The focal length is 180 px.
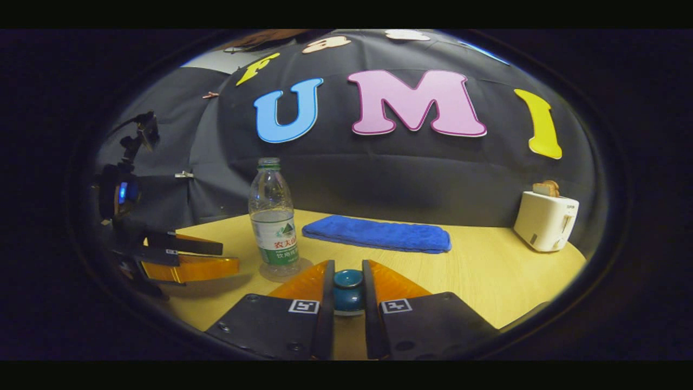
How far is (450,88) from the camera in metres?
0.319

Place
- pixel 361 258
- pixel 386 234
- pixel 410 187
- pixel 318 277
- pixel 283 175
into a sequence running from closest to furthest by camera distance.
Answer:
pixel 318 277
pixel 361 258
pixel 386 234
pixel 410 187
pixel 283 175

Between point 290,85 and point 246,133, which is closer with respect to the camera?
point 290,85

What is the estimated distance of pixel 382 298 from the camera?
0.080m

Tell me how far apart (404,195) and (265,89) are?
2.470 feet

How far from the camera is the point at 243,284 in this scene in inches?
8.15

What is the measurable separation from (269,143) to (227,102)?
0.516 meters

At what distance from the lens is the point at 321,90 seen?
0.485 metres

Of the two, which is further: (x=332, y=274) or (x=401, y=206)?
(x=401, y=206)

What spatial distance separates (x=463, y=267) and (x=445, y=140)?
0.343 metres

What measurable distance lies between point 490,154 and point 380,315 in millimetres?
485

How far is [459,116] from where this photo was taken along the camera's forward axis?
0.333 metres

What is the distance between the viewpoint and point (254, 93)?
0.576 metres

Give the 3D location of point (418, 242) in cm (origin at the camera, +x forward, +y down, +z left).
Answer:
(33.5, 10.3, -15.0)

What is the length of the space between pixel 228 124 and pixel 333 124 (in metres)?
0.633

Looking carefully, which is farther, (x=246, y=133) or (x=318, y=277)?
(x=246, y=133)

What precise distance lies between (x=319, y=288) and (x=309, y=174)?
52.6cm

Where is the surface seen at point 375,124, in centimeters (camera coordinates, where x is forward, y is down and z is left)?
(43.9, -23.9, -7.8)

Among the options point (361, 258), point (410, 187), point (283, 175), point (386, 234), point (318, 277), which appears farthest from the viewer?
point (283, 175)

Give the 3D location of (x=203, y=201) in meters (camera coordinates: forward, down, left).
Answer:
(0.669, 0.014, 0.754)

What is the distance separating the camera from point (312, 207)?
0.627m

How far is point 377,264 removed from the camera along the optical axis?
0.435ft

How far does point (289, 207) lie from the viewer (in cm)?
22.3
